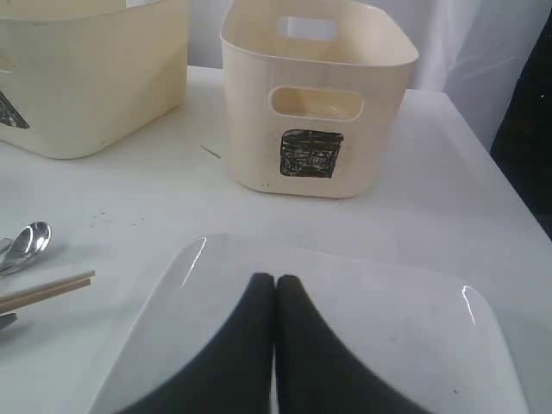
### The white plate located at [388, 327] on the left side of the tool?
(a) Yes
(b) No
b

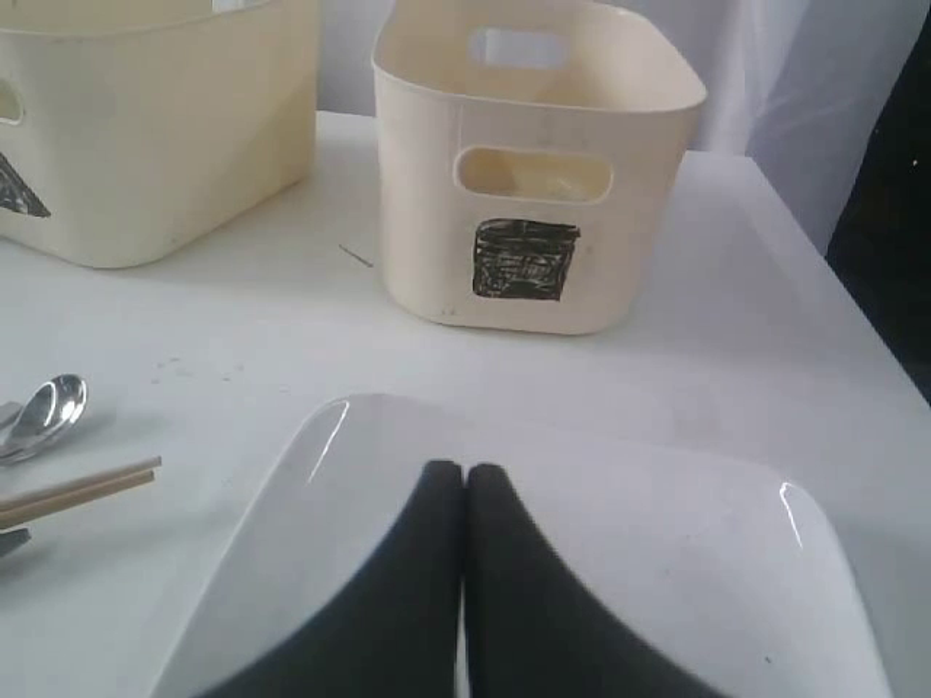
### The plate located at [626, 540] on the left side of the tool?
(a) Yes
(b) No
b

